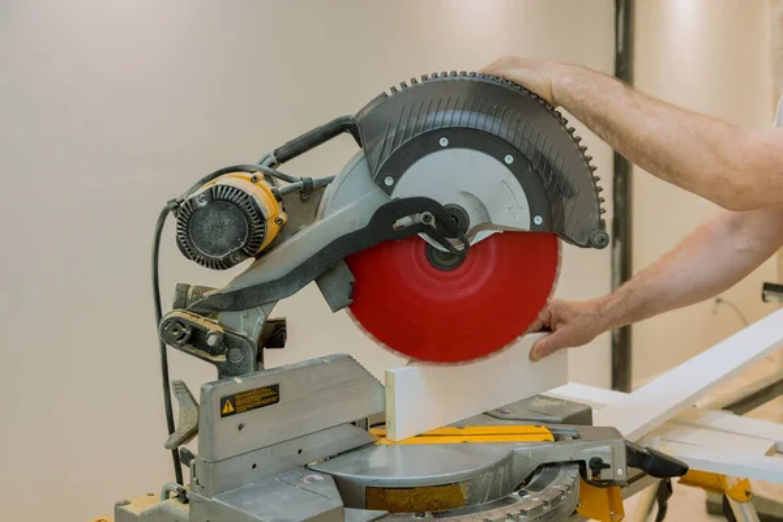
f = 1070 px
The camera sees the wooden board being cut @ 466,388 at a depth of 1.52 m.
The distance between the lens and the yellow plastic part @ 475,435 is 1.45 m.
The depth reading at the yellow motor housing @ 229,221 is 1.34 m.
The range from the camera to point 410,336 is 1.45 m.
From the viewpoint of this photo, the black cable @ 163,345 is 1.44 m away.
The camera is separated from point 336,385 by 1.39 m.
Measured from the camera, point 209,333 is 1.36 m away.
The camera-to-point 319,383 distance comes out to 1.37 m.
